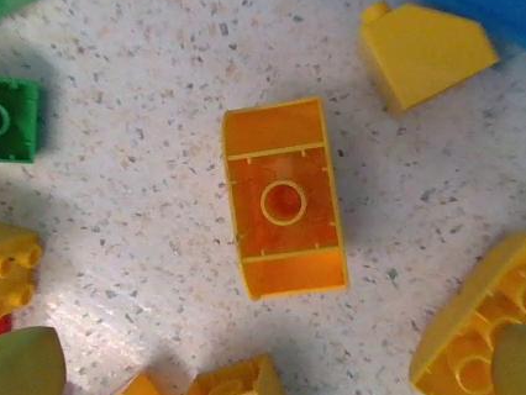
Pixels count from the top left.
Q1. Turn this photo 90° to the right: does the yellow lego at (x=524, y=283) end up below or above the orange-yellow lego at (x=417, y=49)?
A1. below

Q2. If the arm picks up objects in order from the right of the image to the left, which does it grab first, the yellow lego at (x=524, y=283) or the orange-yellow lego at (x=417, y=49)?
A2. the yellow lego

